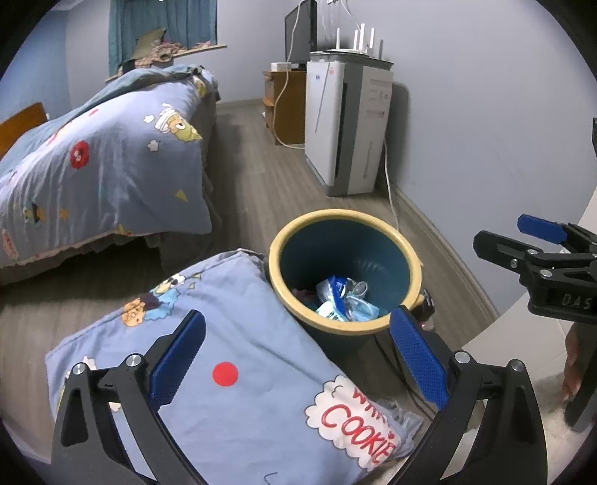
- How much extra depth does point (290, 85) have over point (259, 387) in cm?
- 86.1 centimetres.
- Let me know how far beyond point (255, 195) point (257, 126) sits along the viewing direction. (Unit: cm)
- 76.5 centimetres.
- closer one? point (244, 58) / point (398, 91)
- Point (398, 91).
- Would point (219, 356) be more than 12 centimetres from the camera in this shot?
- Yes.
- What distance separates point (219, 356) from point (259, 387) in cm?
- 7.2 centimetres.
- Straight-line distance, point (257, 126) to point (255, 195) in cm?
- 111.4 centimetres.
